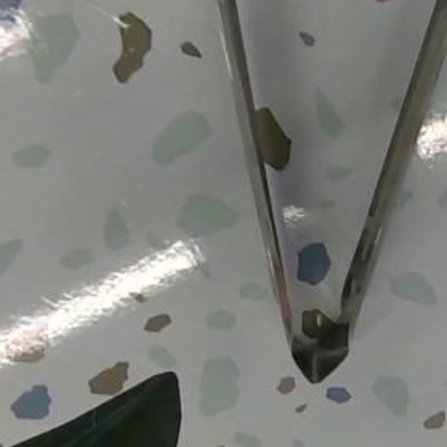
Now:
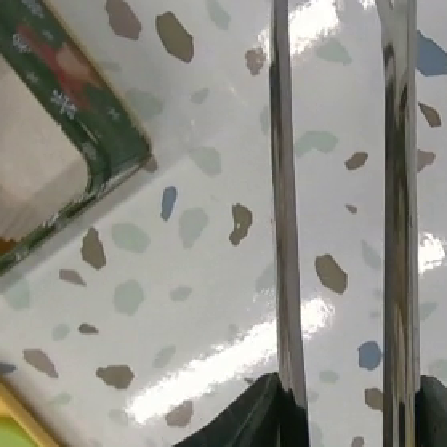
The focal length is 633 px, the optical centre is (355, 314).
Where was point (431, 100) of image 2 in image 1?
out of view
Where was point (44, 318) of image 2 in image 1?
out of view
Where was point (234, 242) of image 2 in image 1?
[122, 77]
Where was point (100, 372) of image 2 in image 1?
out of view
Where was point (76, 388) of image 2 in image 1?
out of view
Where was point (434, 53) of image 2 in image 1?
out of view
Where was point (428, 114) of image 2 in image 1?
out of view
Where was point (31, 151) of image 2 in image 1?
out of view
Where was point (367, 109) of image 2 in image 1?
out of view
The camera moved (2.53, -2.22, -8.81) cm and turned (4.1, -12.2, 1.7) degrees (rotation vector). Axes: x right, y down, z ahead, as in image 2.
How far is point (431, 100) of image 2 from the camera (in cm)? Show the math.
In image 1: out of view, so can't triangulate
Depth by eye ≈ 25.8 cm
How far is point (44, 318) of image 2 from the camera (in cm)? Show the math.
In image 1: out of view, so can't triangulate
Depth by eye ≈ 31.5 cm
